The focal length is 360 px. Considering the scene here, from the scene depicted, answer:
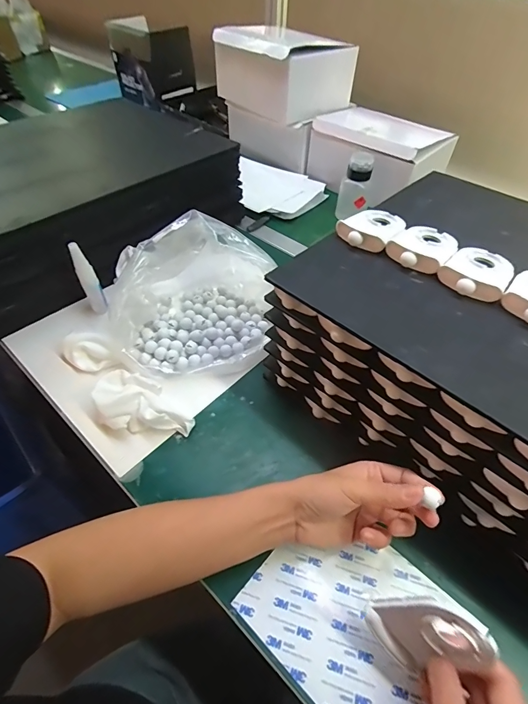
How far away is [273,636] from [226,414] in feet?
0.72

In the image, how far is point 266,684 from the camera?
1.349ft

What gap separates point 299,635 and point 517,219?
494mm

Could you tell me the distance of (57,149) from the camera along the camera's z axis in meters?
0.60

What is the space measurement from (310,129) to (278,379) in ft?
1.84

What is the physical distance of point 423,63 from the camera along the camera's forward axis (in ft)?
4.19

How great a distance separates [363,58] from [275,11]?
66.2 centimetres

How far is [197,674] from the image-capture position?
1.408ft

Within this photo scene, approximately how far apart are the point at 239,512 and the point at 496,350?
10.11 inches

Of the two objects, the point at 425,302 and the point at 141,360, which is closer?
the point at 425,302

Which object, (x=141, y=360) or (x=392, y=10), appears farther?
(x=392, y=10)

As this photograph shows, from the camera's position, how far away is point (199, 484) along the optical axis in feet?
1.24

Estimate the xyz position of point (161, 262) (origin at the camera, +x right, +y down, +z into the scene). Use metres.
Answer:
(-0.129, -0.113, 0.460)

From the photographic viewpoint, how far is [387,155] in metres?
0.65

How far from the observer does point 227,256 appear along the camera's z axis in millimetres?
562

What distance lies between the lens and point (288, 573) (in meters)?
0.33

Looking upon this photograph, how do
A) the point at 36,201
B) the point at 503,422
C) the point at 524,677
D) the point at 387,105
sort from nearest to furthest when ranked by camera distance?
1. the point at 503,422
2. the point at 524,677
3. the point at 36,201
4. the point at 387,105

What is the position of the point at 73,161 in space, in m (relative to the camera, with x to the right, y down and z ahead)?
(-0.325, -0.324, 0.620)

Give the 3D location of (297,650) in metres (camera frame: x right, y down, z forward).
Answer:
(0.028, 0.243, 0.296)

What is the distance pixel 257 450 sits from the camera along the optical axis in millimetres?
406

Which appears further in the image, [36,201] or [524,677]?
[36,201]

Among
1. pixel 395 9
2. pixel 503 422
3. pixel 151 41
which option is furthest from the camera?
pixel 395 9

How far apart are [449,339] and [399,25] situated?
1.44 m
